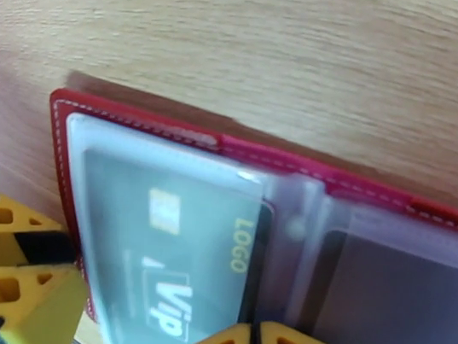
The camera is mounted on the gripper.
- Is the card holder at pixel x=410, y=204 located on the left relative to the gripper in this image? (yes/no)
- no
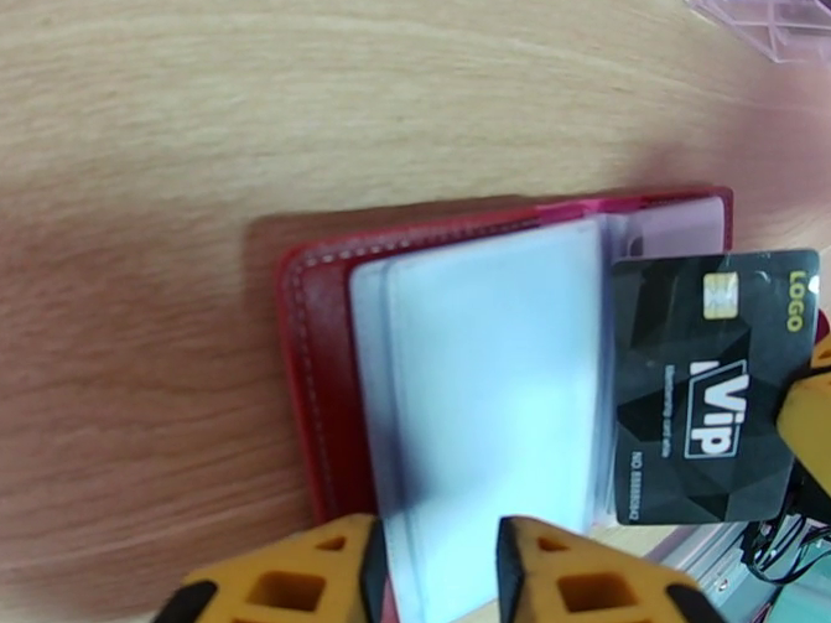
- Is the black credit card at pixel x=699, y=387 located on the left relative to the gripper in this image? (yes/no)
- no
